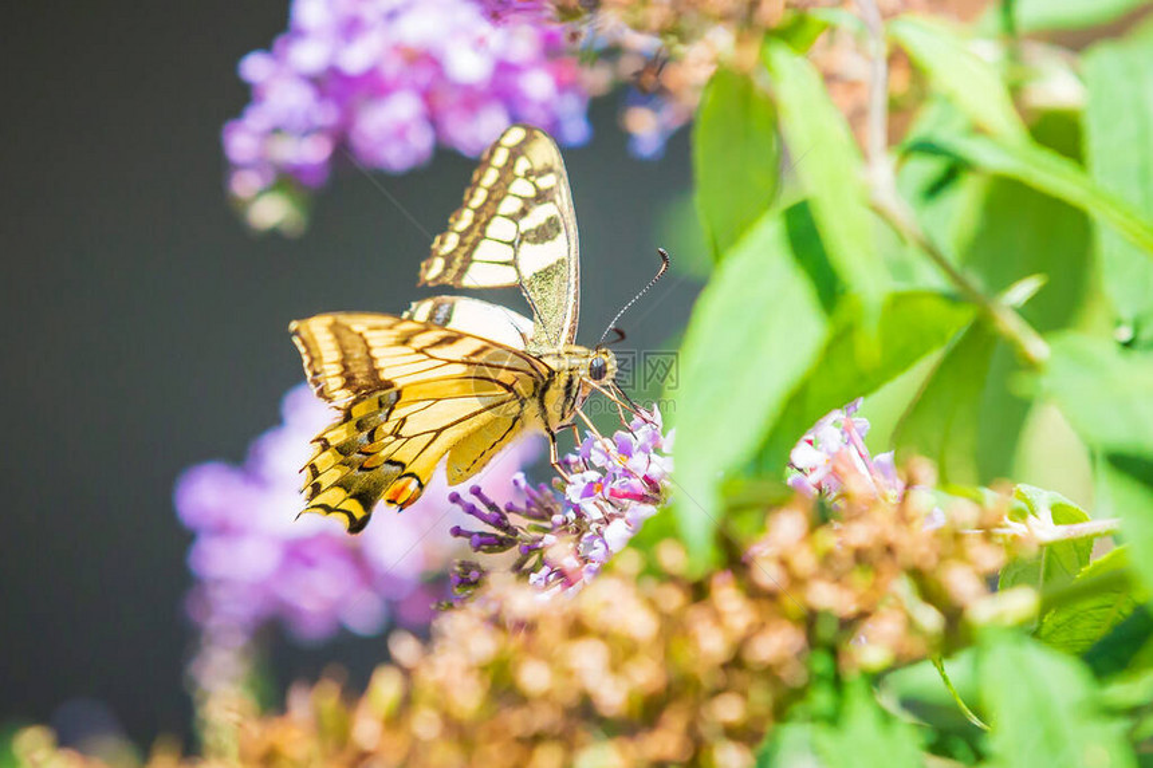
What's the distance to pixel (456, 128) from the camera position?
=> 247 millimeters
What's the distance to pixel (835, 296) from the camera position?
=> 147 millimeters
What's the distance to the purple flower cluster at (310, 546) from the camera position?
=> 279 millimeters
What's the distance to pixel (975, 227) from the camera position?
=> 203 millimeters
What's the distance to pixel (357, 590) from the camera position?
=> 279 millimeters
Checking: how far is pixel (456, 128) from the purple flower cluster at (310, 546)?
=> 85 millimeters
